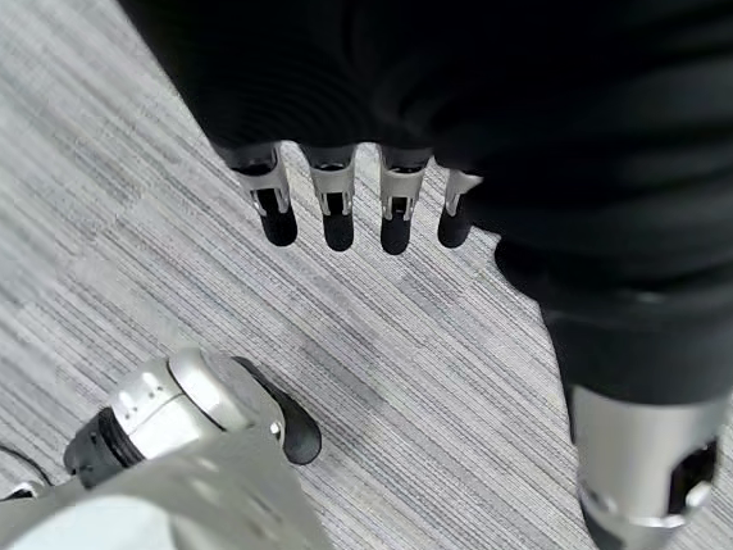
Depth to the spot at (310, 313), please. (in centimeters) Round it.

58

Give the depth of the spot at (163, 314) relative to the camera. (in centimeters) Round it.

57

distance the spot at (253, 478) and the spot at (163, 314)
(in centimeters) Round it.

39

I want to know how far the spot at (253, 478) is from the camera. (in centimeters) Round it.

24

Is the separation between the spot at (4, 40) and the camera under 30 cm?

No.

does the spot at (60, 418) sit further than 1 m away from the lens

No.

